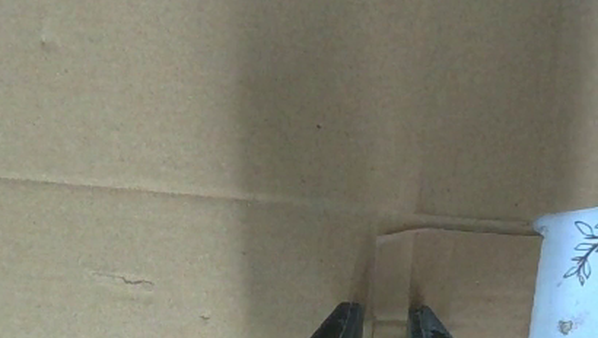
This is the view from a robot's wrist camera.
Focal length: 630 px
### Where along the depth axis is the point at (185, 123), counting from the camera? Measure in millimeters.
146 mm or so.

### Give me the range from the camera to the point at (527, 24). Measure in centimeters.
That's 13.0 cm.

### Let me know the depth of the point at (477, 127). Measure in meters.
0.135 m.

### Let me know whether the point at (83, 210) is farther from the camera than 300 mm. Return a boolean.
False

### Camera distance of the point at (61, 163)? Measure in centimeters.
Approximately 15.3 cm.

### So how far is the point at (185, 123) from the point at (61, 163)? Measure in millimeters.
31 mm or so.

